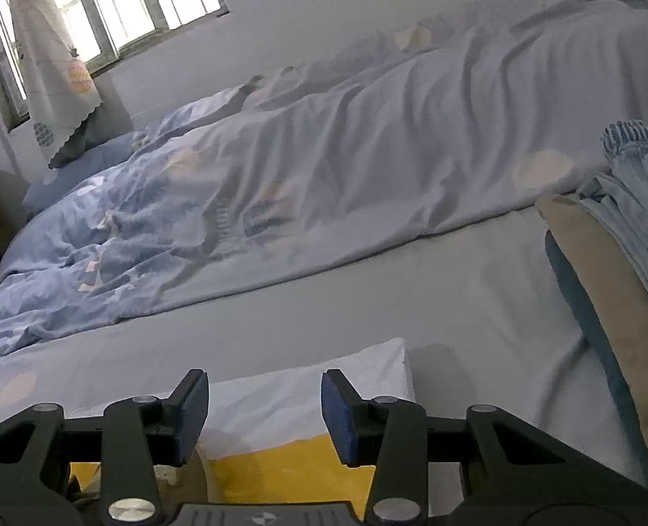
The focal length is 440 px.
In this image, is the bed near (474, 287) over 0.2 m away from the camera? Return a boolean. True
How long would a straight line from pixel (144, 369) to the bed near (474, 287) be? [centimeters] 38 cm
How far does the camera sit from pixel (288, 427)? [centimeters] 32 cm
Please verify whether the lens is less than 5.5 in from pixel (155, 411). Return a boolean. True
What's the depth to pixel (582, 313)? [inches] 12 in
